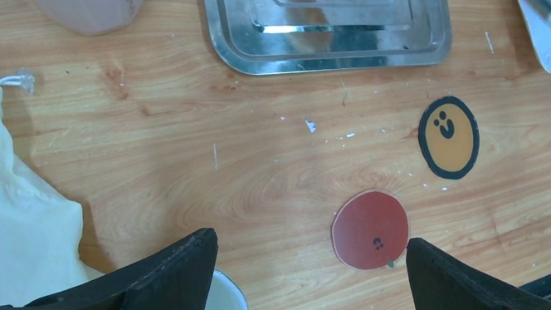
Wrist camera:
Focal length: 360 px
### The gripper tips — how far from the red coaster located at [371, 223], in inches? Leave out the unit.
8.7

